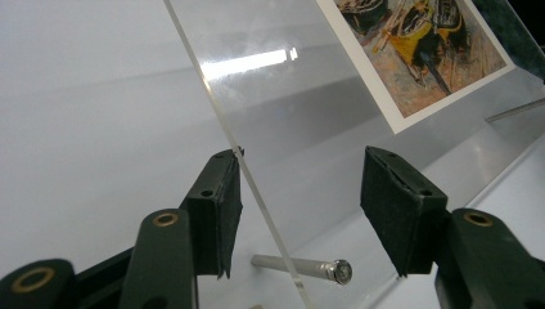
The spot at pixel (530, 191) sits 25.0 cm from the camera.
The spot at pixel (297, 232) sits 16.5 cm from the camera.
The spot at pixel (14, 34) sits 21.6 cm from the camera.
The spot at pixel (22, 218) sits 13.5 cm from the camera.
